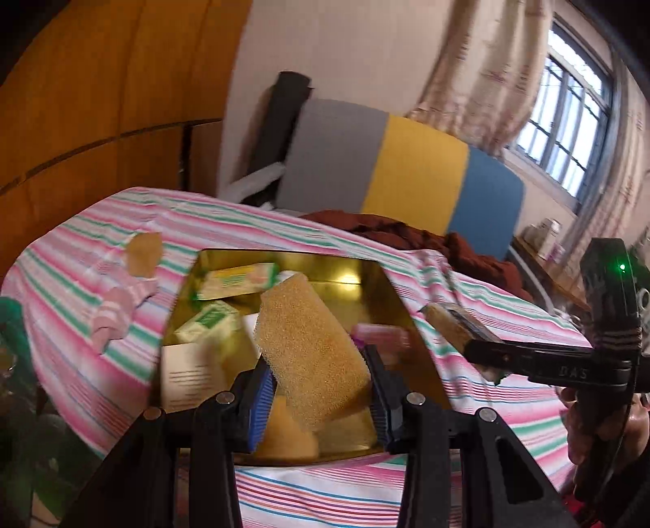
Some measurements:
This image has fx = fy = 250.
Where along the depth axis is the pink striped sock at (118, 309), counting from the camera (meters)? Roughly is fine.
0.22 meters.
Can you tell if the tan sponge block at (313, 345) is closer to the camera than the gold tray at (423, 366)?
Yes.
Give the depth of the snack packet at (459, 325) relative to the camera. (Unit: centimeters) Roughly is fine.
19 centimeters.
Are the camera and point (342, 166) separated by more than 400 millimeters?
Yes.
